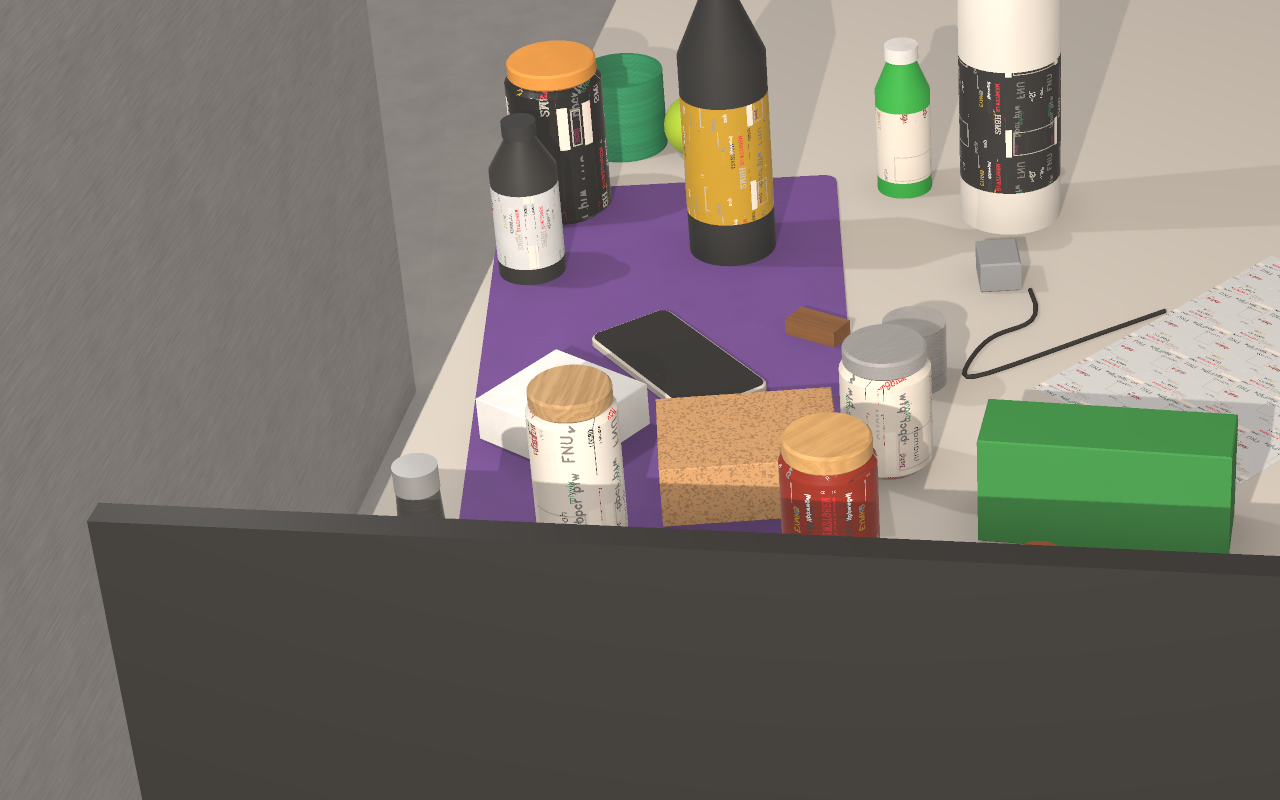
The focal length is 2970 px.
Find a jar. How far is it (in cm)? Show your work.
Position in the image: (575, 447)
Edge pixels: (529, 451), (620, 443)
Size in the image = sqrt((620 - 529)^2 + (451 - 443)^2) = 91 px
True size: about 6.6 cm
Distance from the camera = focal length * true size / size in the image = 2970 * 6.6 / 91 = 215.4 cm
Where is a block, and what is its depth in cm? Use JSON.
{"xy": [817, 326], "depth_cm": 245.1}
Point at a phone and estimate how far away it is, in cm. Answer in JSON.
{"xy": [675, 358], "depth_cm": 243.4}
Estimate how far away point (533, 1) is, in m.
4.675
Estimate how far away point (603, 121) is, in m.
2.649
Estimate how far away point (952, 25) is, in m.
2.987
